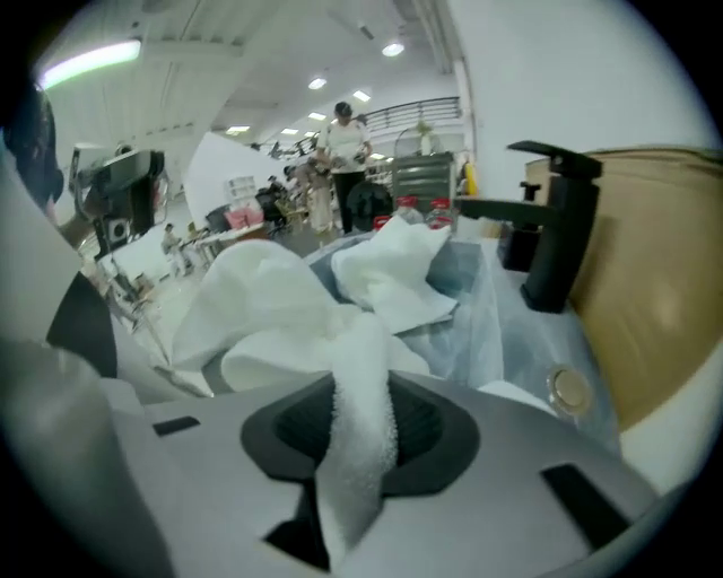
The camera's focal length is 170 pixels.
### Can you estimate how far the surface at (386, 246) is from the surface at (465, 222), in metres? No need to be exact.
approximately 0.90 metres

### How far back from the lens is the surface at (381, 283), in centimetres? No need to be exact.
approximately 36 centimetres

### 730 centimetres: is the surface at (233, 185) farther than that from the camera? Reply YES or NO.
NO

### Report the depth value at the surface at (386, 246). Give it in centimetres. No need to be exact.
approximately 36 centimetres

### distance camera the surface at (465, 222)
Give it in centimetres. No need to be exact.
approximately 94 centimetres

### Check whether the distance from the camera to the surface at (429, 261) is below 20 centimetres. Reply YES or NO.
NO

